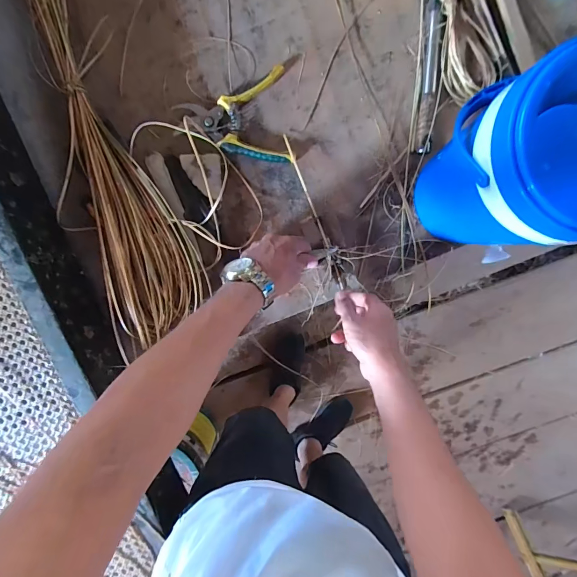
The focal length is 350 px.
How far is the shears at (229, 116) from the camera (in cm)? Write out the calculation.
Edge pixels: (287, 59), (287, 163)
Real size across the view: about 15.9 cm
Apparent size = 163 - 59 = 104 px
Distance from the camera = focal length * real size / apparent size = 350 * 15.9 / 104 = 53.5 cm
